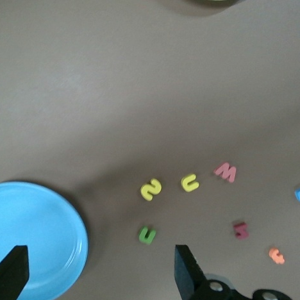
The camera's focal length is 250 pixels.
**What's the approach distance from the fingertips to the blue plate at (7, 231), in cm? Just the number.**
19.7

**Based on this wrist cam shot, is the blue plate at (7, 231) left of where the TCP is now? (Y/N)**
Y

